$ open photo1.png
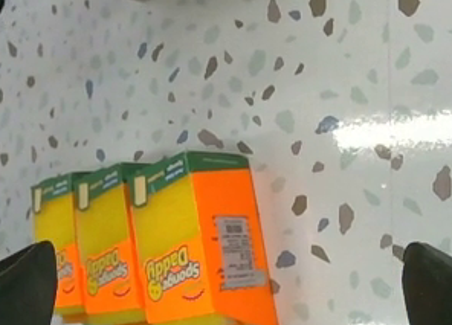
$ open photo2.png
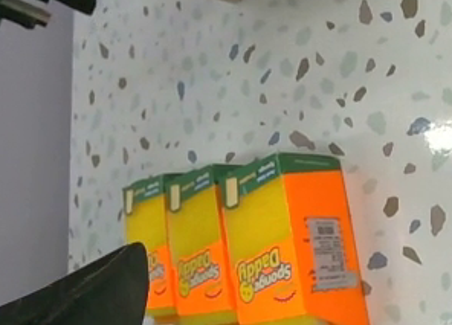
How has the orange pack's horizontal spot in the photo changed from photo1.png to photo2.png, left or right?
right
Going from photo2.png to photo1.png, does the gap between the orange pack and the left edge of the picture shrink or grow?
shrink
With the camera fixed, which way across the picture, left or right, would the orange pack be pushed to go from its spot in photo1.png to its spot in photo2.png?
right
